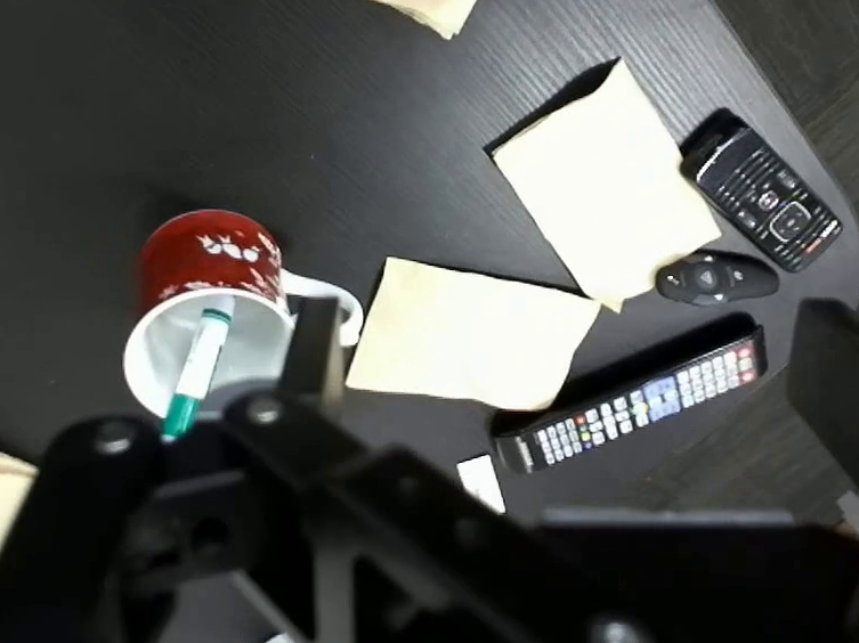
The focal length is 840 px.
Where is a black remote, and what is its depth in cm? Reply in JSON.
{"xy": [736, 168], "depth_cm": 57.2}
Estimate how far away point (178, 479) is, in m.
0.111
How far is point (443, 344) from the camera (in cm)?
60.7
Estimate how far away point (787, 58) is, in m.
1.700
